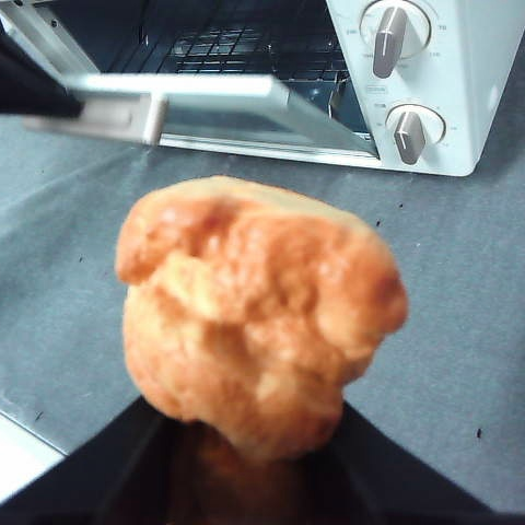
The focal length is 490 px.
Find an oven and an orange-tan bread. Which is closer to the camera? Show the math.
Oven: pixel (468, 77), depth ~ 27.2 cm
Orange-tan bread: pixel (255, 312), depth ~ 7.7 cm
Depths: 7.7 < 27.2
Closer to the camera: orange-tan bread
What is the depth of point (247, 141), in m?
0.439
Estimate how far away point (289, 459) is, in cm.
8.3
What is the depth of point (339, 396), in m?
0.083
